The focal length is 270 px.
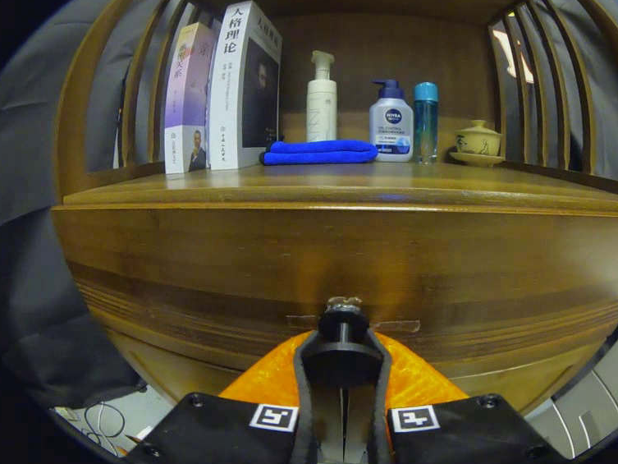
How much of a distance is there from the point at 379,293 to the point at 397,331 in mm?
30

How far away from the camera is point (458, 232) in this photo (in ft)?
0.35

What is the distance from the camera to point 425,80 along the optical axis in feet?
1.35

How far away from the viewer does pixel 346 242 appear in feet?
0.40

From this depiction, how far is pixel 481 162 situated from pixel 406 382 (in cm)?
40.5

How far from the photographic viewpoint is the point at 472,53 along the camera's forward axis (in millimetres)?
363

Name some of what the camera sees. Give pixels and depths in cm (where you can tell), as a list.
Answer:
- bench (351,185)
- drawer (351,269): 12.4 cm

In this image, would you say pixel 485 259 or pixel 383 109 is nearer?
pixel 485 259

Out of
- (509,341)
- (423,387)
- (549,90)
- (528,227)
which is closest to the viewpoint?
(423,387)

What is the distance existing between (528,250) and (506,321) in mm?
53

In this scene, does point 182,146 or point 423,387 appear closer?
point 423,387

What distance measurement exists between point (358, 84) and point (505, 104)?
0.28 m

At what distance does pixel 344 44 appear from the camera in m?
0.41

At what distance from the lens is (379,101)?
355mm

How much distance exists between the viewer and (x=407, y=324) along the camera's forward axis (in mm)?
128

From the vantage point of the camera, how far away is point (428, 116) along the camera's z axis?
1.151ft

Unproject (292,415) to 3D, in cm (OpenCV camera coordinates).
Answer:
(-0.8, 6.3, 6.3)

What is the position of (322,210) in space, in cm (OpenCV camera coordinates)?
(0.6, -1.1, 11.8)
